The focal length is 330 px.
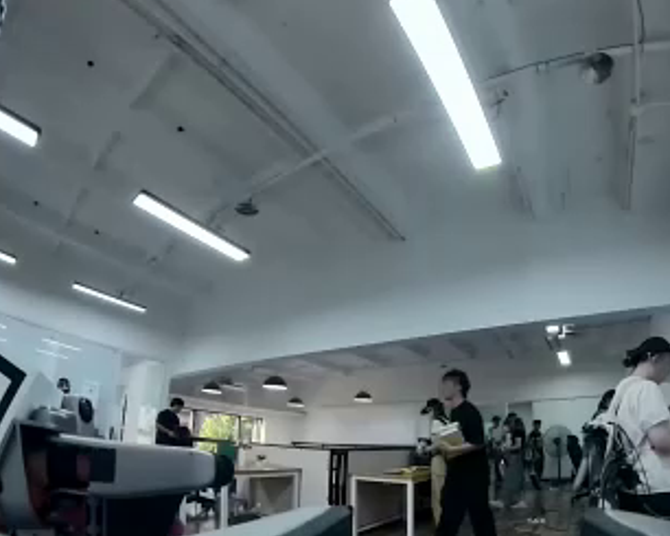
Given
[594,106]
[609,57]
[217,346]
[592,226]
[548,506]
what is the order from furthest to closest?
[217,346]
[548,506]
[592,226]
[594,106]
[609,57]

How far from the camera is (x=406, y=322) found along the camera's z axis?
3.399 m

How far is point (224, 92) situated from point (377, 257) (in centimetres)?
229.5

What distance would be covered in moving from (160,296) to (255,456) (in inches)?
155.95

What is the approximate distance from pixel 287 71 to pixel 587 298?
117.73 inches

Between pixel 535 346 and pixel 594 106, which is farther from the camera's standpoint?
pixel 535 346

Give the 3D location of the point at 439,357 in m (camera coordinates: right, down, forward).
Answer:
(1.446, 1.270, 4.515)

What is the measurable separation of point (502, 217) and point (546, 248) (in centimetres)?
61.9

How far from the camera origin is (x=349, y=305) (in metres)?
4.016

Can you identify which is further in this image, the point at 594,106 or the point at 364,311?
the point at 364,311

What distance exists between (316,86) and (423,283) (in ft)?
6.818

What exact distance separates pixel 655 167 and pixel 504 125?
52.08 inches

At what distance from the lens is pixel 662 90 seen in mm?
1422

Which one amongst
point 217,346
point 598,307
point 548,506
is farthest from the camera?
point 217,346

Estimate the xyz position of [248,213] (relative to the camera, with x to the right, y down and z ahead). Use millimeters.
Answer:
(-736, -467, 3039)

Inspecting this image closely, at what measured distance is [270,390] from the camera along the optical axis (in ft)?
19.531

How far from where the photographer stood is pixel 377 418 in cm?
467.8

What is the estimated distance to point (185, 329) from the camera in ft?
20.812

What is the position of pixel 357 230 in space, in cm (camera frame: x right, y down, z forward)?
(26.9, -45.7, 423.8)

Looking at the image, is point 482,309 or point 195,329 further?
point 195,329

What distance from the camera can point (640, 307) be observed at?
195.3 cm

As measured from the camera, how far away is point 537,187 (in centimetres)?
262.0

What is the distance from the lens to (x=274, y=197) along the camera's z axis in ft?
12.964
